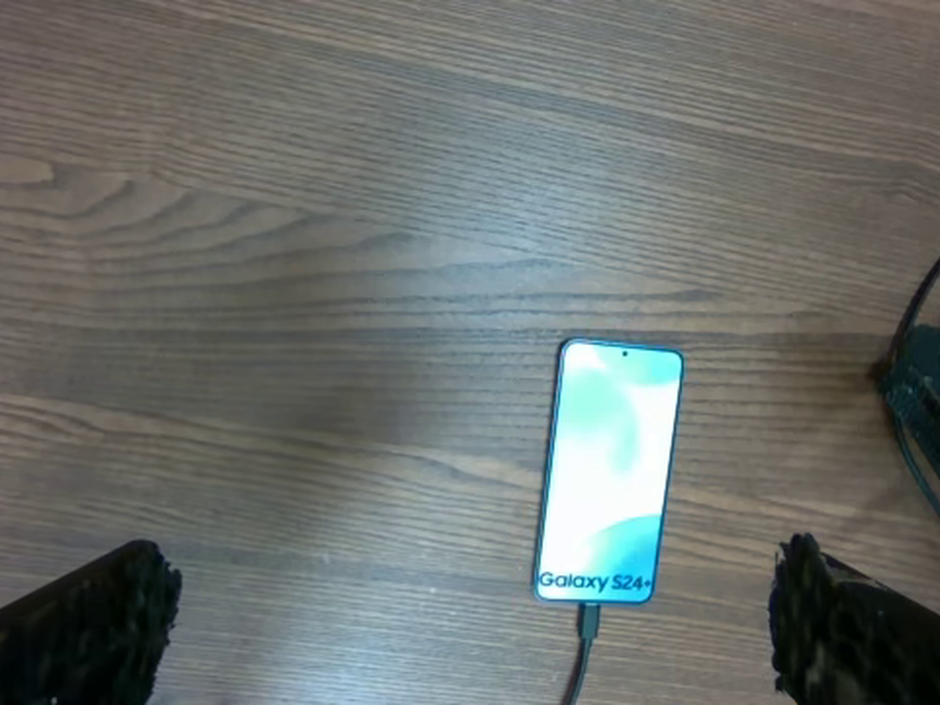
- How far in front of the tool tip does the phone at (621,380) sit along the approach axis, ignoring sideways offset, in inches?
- 10.2 in
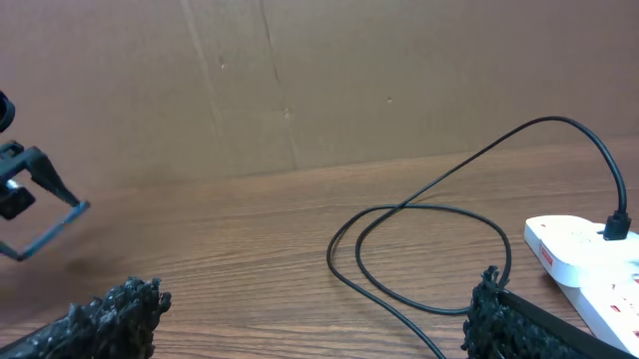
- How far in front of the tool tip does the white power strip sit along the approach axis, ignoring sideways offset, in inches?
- 5.1 in
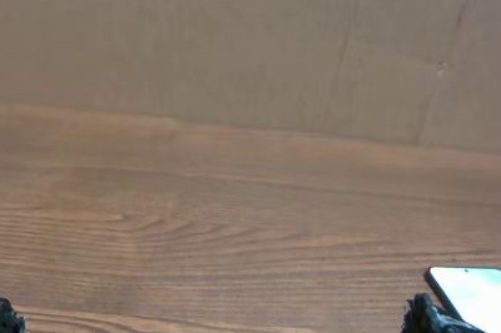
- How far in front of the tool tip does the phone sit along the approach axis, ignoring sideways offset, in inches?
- 7.7 in
